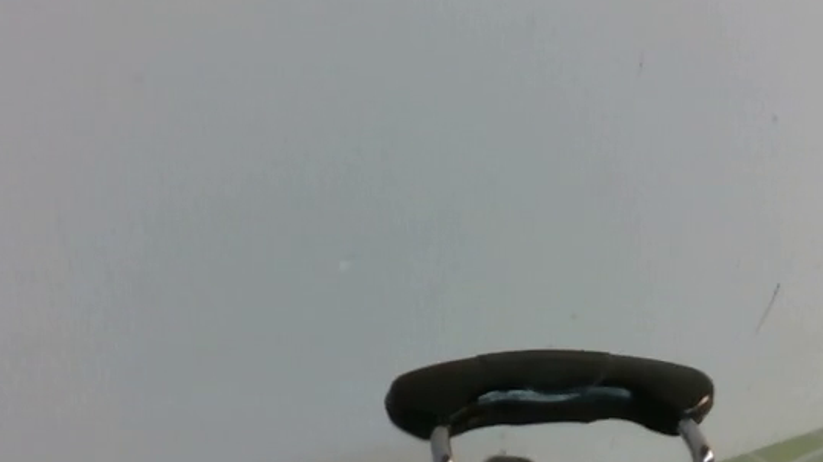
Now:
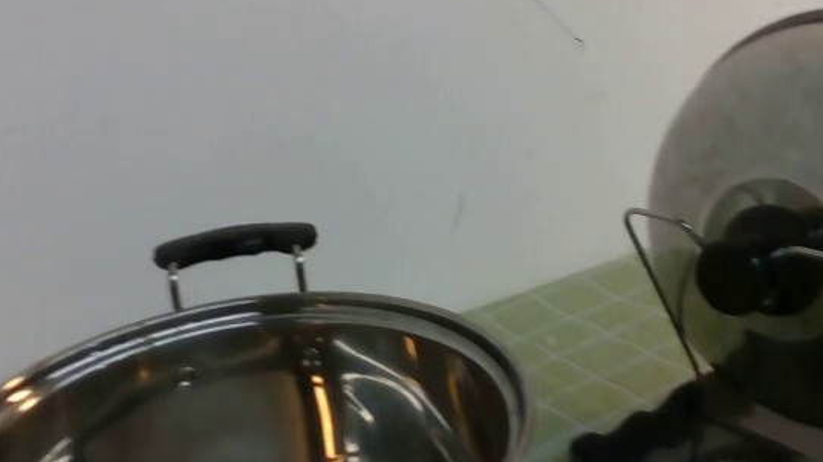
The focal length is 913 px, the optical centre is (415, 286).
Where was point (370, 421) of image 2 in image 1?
out of view
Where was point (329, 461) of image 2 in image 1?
out of view
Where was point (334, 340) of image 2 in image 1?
out of view
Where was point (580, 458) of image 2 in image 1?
out of view
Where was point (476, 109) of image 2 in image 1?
[809, 168]
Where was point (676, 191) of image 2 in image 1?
out of view
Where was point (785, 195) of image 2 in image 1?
out of view
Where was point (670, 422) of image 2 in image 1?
out of view
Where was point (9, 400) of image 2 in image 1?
out of view
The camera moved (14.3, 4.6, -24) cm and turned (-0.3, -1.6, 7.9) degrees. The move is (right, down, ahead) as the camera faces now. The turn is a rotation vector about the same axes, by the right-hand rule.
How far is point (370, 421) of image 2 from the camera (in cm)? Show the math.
Same point in image 1: out of view, so can't triangulate
Depth by eye ≈ 45.2 cm
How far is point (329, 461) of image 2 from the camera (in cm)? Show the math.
Same point in image 1: out of view, so can't triangulate
Depth by eye ≈ 47.0 cm
